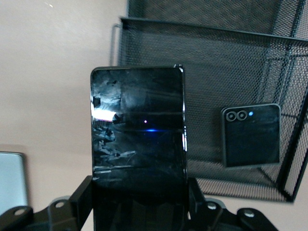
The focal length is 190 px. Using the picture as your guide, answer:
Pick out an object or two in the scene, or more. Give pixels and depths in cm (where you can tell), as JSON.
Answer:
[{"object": "small squarish black phone", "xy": [251, 136], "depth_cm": 23.7}, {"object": "mesh tray", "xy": [202, 58]}]

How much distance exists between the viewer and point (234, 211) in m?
0.430

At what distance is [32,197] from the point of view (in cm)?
42.6

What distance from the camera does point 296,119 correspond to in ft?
0.834

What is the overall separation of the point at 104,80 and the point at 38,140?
0.341m

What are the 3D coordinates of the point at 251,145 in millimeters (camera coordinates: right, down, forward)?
(125, 38, 239)

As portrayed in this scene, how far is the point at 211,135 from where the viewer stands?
381mm

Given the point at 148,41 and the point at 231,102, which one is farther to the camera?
the point at 231,102

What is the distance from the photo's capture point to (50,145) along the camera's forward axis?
0.396 m

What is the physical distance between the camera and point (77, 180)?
41.4 cm

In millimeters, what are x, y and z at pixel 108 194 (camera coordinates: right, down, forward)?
(-36, 60, 142)

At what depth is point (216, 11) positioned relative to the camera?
0.332m

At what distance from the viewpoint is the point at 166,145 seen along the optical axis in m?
0.138

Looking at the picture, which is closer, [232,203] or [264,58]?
[264,58]

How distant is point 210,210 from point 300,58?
0.889 ft

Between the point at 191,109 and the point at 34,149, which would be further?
the point at 34,149

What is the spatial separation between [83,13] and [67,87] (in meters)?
0.141

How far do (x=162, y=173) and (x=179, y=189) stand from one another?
1.8cm
